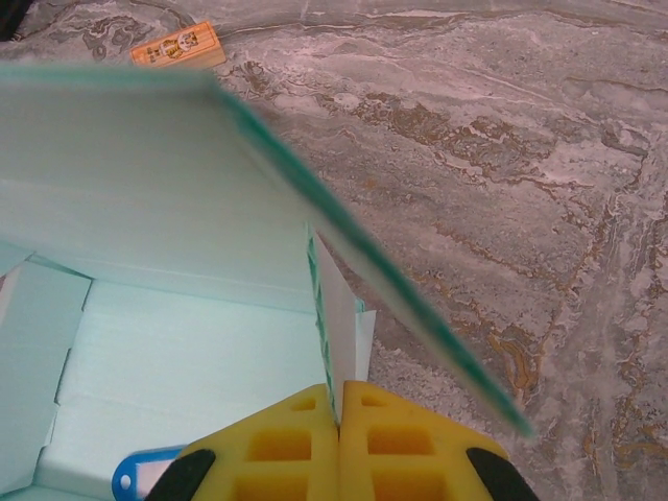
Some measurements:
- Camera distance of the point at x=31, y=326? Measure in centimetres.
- about 18.1 centimetres
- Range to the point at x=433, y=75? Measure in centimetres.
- about 26.8 centimetres
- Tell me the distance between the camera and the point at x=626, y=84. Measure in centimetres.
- about 25.2 centimetres
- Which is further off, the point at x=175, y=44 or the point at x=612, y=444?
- the point at x=175, y=44
